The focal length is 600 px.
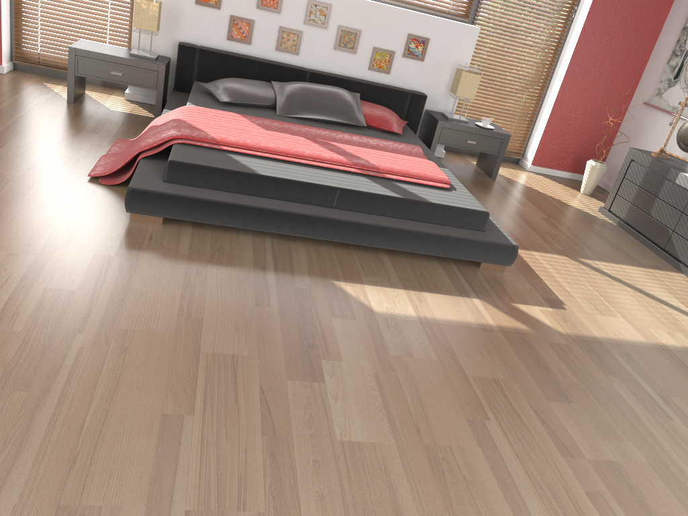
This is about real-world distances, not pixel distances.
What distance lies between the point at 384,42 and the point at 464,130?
1.04 metres

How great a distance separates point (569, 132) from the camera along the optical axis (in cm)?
597

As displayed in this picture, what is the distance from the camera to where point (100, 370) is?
2.00 m

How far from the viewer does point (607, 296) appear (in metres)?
3.58

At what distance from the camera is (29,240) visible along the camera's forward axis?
2.65 meters

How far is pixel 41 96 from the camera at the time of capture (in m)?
4.60

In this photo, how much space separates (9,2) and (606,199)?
5.56 meters

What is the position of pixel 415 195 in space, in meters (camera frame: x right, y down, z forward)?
(0.42, -0.37, 3.48)

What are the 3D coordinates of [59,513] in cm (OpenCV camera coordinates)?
(-72, 64, 150)

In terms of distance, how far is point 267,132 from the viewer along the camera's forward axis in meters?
3.79

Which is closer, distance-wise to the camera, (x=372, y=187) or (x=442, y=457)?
(x=442, y=457)

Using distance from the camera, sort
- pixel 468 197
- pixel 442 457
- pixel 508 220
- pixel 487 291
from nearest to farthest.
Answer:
pixel 442 457, pixel 487 291, pixel 468 197, pixel 508 220

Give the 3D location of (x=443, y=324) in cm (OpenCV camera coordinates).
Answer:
(47, 32, 282)

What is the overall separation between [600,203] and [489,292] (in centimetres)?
291

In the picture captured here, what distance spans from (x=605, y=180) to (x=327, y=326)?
4645 mm

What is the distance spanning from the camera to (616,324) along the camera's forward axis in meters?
3.26

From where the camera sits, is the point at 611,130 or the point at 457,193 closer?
the point at 457,193

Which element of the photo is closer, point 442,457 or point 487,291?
point 442,457

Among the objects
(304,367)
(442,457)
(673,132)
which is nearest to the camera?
(442,457)

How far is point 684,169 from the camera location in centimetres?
462

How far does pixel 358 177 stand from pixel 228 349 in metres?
1.60

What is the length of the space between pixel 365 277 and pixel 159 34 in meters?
3.11

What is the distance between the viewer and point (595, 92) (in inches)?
229
